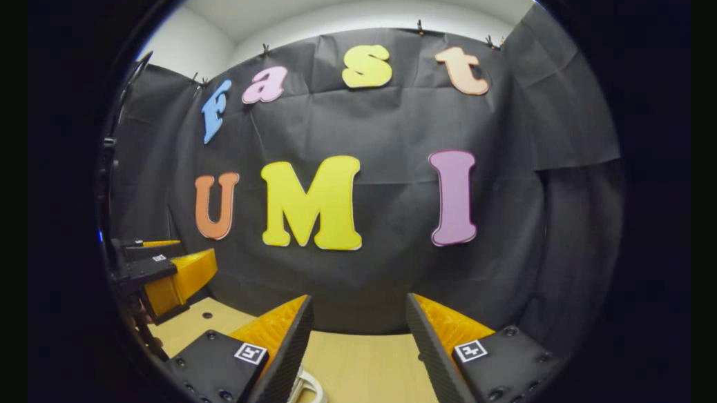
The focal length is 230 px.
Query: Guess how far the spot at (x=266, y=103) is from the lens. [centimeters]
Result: approximately 77.5 centimeters
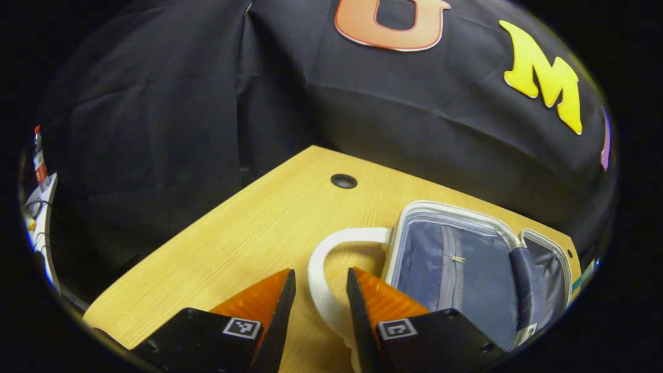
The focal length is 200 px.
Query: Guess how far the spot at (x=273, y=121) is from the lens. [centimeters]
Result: approximately 49.1 centimeters
